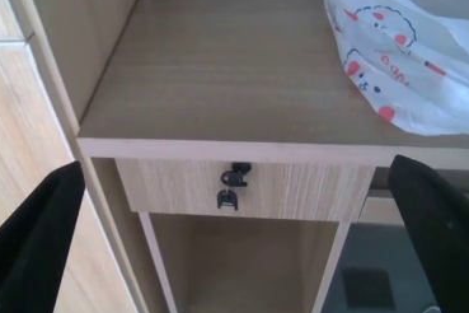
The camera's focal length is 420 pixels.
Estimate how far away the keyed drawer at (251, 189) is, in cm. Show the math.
Physical span ≈ 28.8 cm
Opposite edges: (124, 184), (365, 194)
Apparent span = √((365 - 124)² + (194 - 184)²) = 241 px
Depth = focal length × physical span / apparent span = 420 × 28.8 / 241 = 50.2 cm
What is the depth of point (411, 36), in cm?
38.7
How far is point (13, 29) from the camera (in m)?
0.35
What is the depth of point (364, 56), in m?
0.44
